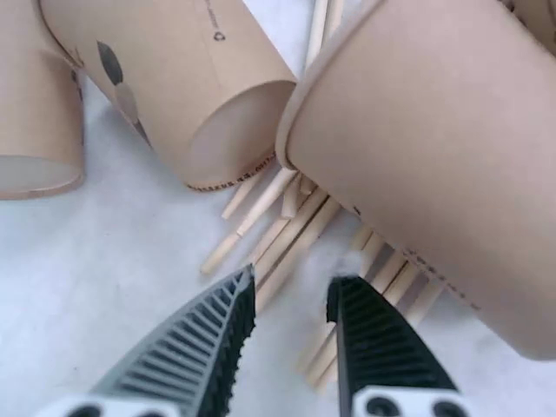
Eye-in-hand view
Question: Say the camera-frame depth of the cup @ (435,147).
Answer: 86 mm

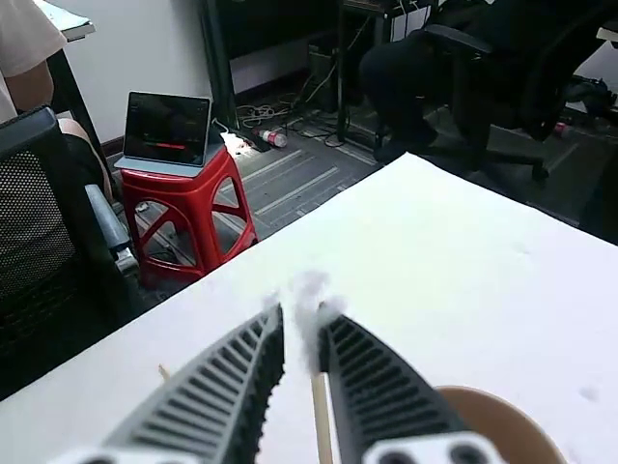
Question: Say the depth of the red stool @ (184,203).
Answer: 1252 mm

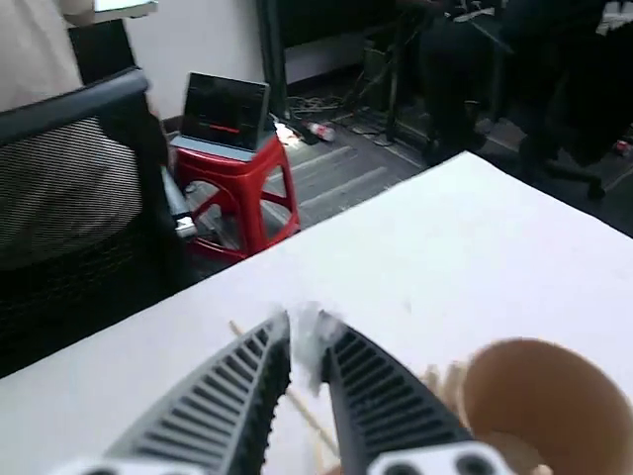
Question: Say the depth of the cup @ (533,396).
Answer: 233 mm

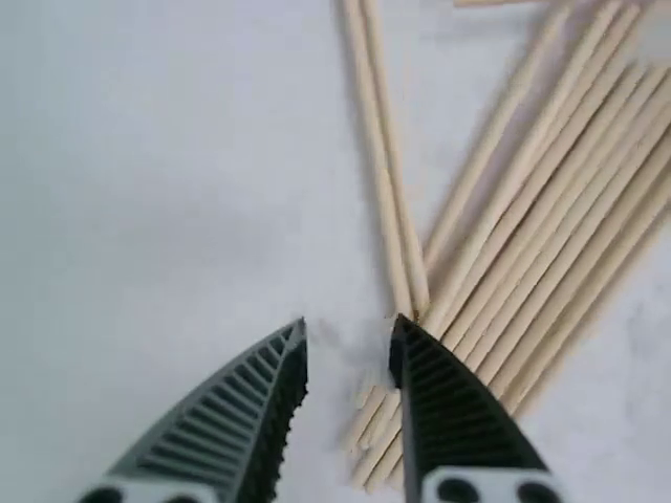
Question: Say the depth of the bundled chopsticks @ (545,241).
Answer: 172 mm

